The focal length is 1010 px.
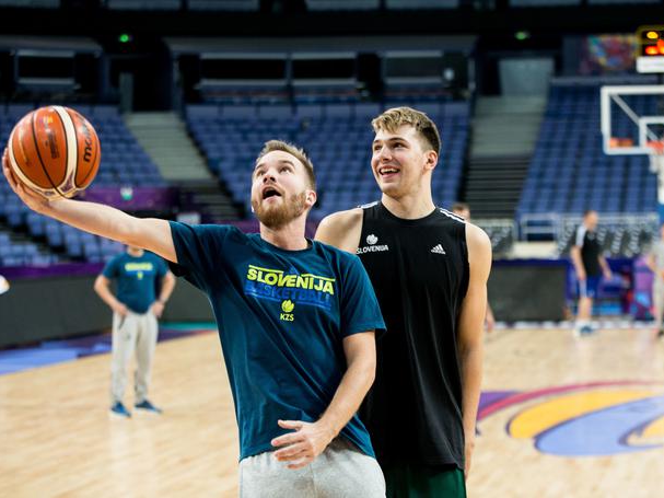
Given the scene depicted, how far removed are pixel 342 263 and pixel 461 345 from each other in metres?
0.83

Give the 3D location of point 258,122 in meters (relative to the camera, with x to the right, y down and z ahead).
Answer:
(-2.22, -3.84, 30.63)

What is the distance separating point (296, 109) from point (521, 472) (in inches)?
996

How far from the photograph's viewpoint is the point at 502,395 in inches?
400

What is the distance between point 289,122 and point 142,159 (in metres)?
4.88

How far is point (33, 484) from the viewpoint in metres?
6.73

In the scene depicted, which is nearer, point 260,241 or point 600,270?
point 260,241

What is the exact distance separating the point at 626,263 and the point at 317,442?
17.7m

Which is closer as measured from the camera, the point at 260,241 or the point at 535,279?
the point at 260,241

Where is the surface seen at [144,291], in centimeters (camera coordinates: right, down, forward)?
(-173, 39, 935)

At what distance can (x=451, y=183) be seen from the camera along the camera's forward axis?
25820 millimetres

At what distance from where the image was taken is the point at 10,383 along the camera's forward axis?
11612 mm

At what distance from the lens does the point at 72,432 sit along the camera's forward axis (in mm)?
8568

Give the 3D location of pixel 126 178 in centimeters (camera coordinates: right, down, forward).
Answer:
(-536, -182, 2634)

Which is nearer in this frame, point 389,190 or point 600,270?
point 389,190

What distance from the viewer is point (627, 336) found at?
16.1m

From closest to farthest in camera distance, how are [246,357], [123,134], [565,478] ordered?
[246,357] → [565,478] → [123,134]

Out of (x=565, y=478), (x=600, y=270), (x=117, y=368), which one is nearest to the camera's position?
(x=565, y=478)

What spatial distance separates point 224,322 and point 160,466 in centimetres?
451

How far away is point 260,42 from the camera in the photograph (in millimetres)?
31209

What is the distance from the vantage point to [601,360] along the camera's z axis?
1287 centimetres

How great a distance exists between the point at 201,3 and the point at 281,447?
29.1m

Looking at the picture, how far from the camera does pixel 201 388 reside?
11168 mm
